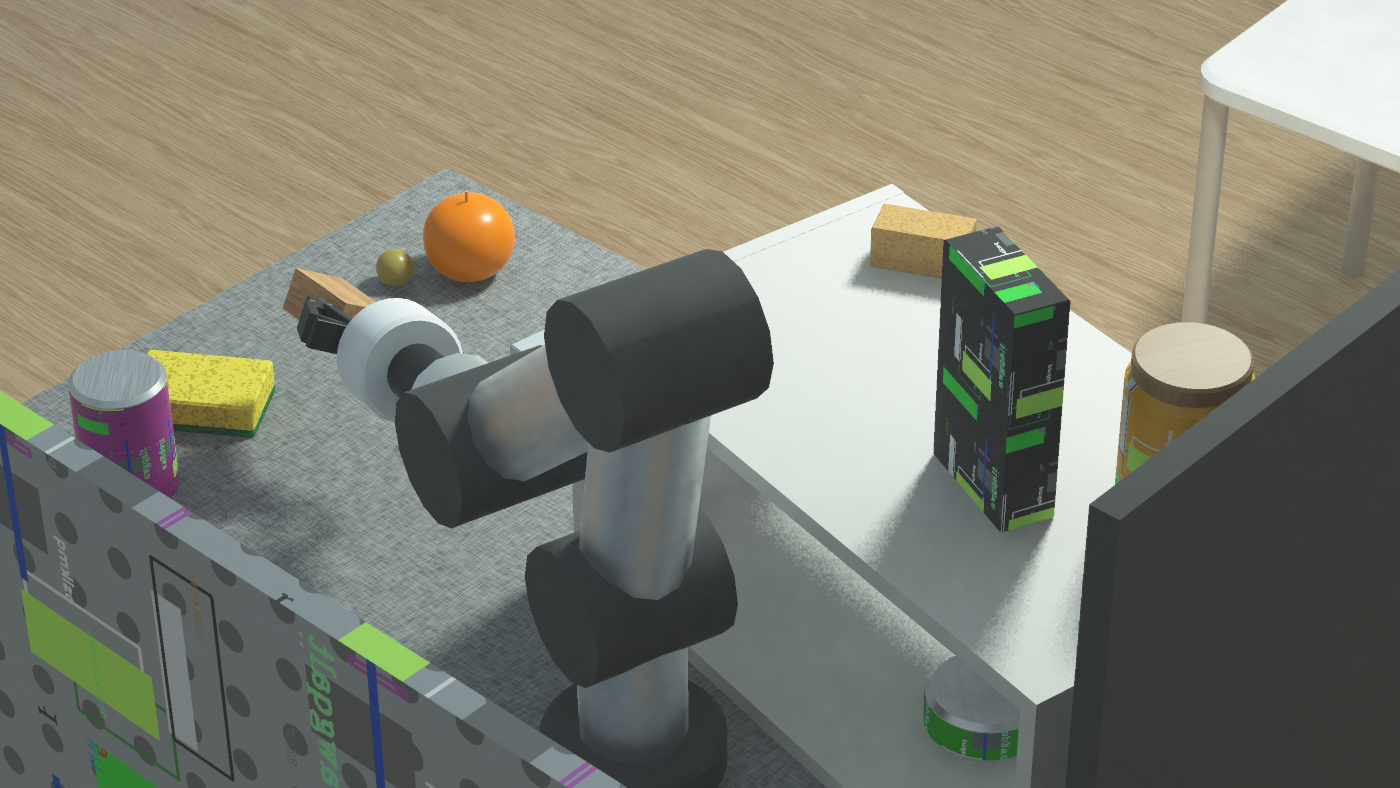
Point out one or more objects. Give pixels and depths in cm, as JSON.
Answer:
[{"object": "box", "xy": [914, 238], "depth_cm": 240.4}]

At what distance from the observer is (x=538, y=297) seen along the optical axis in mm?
2793

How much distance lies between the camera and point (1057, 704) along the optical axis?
2.055 metres

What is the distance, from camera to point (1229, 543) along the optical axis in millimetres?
1857

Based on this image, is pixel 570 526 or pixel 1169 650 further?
pixel 570 526

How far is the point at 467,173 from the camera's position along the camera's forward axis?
14.063 feet

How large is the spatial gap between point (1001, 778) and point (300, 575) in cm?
56.1

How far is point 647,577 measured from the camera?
2.172 m

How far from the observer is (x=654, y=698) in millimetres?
2248

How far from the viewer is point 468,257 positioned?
9.082 feet

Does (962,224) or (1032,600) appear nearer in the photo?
(1032,600)

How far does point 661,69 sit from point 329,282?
77.46 inches

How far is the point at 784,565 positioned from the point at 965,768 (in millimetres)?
253

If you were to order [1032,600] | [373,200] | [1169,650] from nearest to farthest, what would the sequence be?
[1169,650] → [1032,600] → [373,200]

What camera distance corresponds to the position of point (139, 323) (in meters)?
4.017

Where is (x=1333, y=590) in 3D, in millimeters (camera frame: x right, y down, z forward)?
(380, 118, 1997)

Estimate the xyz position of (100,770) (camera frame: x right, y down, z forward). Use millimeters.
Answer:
(-363, 228, 2020)

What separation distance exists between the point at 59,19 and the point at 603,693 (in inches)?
102.46
